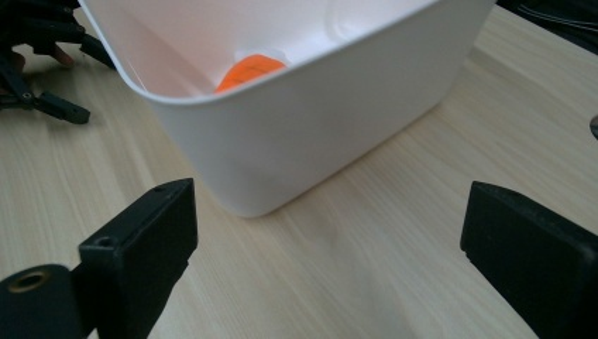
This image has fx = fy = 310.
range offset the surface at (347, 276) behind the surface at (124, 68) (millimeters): 84
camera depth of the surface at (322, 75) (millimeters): 141
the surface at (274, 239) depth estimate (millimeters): 244
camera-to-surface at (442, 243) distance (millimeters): 236
